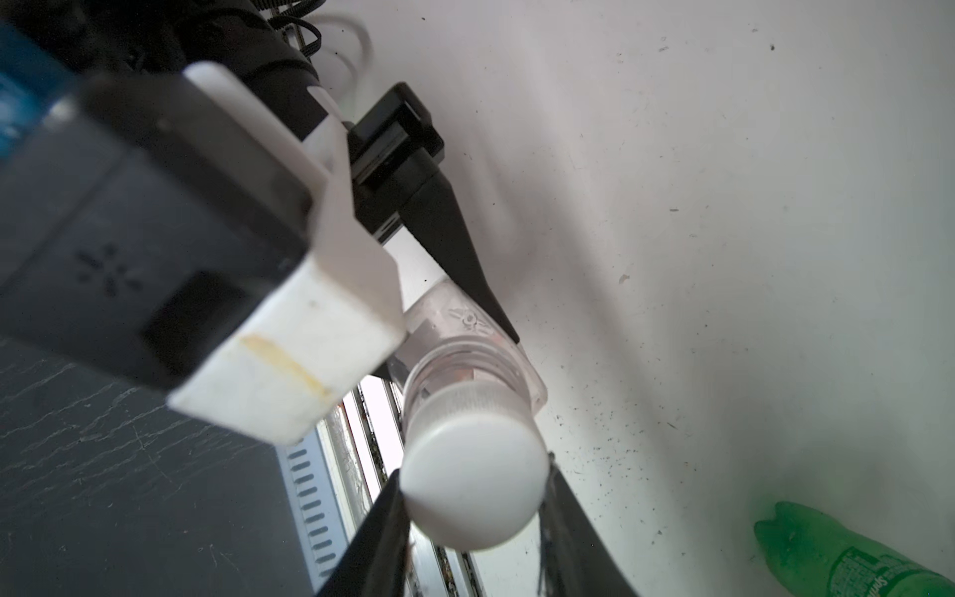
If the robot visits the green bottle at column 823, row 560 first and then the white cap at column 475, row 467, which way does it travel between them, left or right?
left
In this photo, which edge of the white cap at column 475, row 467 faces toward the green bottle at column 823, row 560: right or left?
right
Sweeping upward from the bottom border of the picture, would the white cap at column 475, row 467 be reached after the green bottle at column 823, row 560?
yes
